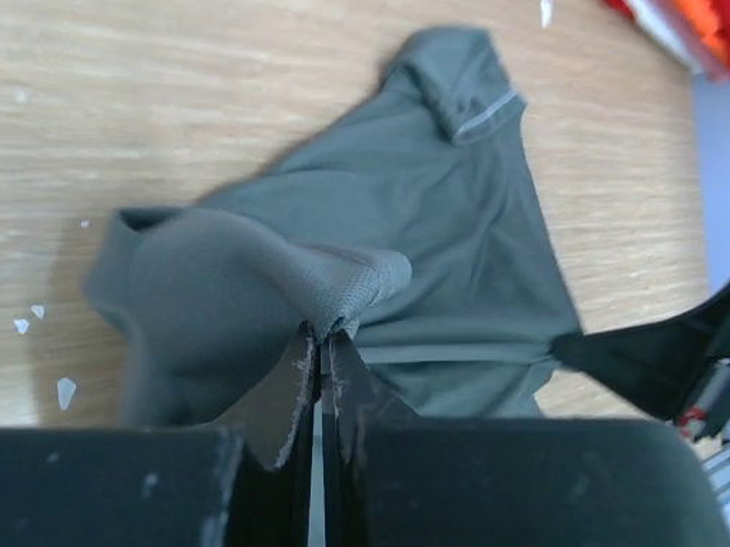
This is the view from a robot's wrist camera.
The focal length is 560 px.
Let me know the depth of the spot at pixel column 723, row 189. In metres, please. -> 0.741 metres
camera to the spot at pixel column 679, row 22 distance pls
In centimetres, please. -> 61.2 centimetres
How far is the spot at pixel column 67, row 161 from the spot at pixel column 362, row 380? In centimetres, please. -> 25.8 centimetres
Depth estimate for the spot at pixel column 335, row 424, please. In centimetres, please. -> 8.1 centimetres
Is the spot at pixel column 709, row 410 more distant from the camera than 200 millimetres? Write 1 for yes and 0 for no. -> 1
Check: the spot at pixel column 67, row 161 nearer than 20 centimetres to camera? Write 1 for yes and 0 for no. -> 0
